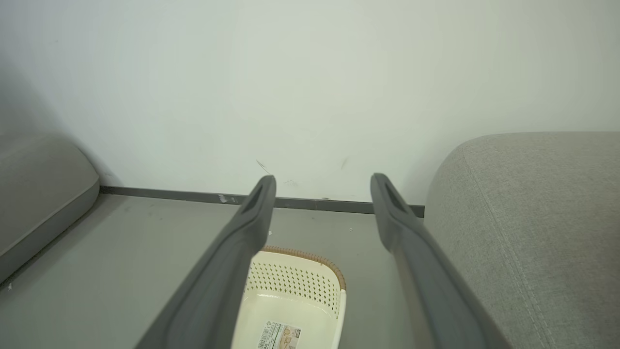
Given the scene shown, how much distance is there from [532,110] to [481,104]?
9.5 centimetres

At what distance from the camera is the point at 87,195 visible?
888 mm

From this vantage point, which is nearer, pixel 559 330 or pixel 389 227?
pixel 389 227

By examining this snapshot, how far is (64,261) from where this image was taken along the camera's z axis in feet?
2.46

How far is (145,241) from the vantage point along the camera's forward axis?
0.79 meters

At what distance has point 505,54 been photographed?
16.40 inches

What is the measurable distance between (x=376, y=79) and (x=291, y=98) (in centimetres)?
20.1

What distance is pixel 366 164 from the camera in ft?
2.09

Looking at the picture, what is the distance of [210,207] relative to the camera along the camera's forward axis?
894mm

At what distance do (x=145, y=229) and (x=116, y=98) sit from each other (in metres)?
0.45

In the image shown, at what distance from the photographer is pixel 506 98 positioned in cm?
45.7

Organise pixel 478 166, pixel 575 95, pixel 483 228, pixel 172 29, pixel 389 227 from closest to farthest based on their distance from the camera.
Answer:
pixel 389 227 < pixel 483 228 < pixel 478 166 < pixel 575 95 < pixel 172 29

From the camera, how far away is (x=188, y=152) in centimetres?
79.0

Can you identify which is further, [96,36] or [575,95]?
[96,36]

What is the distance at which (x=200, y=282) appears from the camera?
6.2cm

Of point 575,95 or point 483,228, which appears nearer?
point 483,228

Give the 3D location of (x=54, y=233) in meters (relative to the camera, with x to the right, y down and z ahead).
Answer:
(-0.880, 0.217, 0.781)

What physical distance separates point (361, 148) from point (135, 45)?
0.64 metres

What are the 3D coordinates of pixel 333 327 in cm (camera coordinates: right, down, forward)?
(4.7, 31.9, 48.3)

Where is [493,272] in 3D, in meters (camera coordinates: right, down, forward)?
(0.188, 0.103, 0.238)

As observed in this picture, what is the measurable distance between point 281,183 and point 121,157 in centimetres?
65.5

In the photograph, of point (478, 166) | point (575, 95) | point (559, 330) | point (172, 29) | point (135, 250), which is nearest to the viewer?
point (559, 330)

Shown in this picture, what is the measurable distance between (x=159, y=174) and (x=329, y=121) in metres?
0.71
